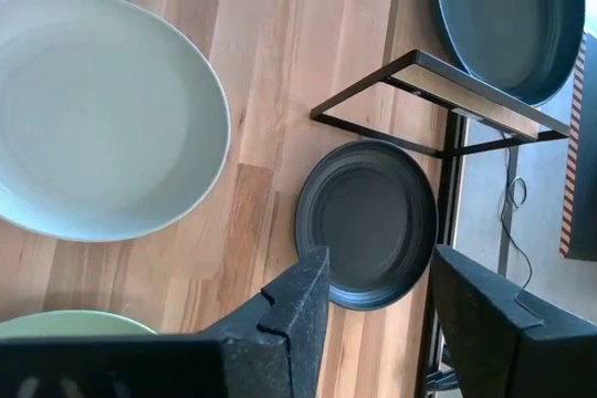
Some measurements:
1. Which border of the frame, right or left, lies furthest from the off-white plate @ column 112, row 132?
right
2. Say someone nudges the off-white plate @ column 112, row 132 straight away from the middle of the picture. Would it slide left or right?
left
